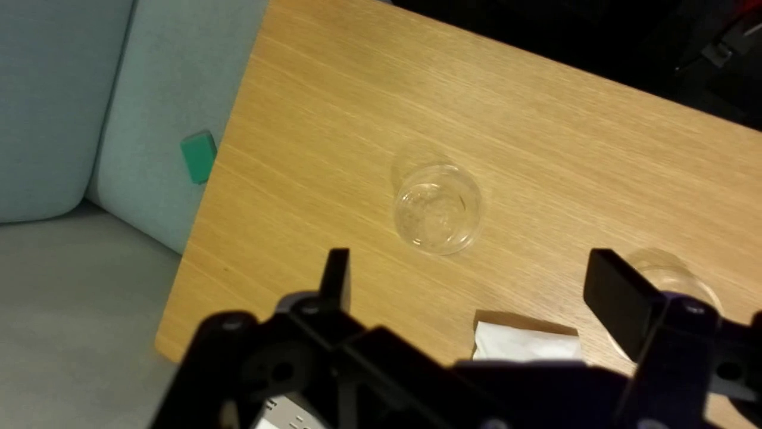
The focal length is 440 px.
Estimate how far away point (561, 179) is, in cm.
40.5
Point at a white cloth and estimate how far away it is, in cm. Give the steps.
Position in the image: (506, 343)
Endpoints: (475, 340), (580, 346)
Size in pixels = √((580 - 475)² + (346 - 340)²) = 105 px
Real size ≈ 9.4 cm
Distance = focal length · real size / size in pixels = 440 · 9.4 / 105 = 39.4 cm
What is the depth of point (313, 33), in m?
0.464
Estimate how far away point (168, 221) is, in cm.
89.3
